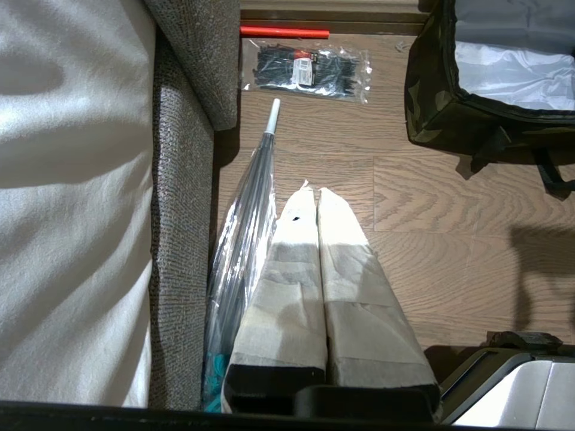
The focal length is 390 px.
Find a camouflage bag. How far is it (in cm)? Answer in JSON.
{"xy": [433, 102], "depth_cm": 57.8}
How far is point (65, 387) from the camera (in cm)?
20.4
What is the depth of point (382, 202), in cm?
66.2
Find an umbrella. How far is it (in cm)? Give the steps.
Pixel: (247, 216)
Edge pixels: (202, 397), (276, 127)
Size in pixels = sqrt((276 - 202)^2 + (397 - 127)^2) = 280 px
Physical size: about 44.7 cm
Distance from the camera = focal length * physical size / size in pixels = 390 * 44.7 / 280 = 62.3 cm
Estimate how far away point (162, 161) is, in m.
0.350
